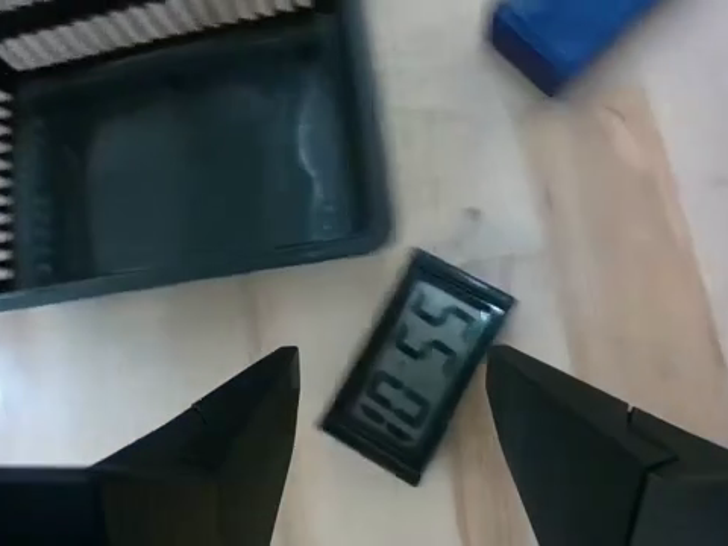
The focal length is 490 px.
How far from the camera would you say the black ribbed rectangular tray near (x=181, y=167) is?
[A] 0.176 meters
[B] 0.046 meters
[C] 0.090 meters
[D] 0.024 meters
[A]
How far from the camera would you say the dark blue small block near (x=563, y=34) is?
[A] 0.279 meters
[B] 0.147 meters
[B]
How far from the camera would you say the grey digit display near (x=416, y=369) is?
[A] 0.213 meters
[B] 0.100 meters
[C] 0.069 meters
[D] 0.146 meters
[D]
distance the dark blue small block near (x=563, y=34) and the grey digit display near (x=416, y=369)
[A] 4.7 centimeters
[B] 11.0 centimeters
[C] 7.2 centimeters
[B]
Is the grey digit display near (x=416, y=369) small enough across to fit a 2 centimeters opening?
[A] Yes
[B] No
[B]
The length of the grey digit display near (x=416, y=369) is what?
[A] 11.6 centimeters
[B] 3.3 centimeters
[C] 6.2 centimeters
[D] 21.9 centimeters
[C]
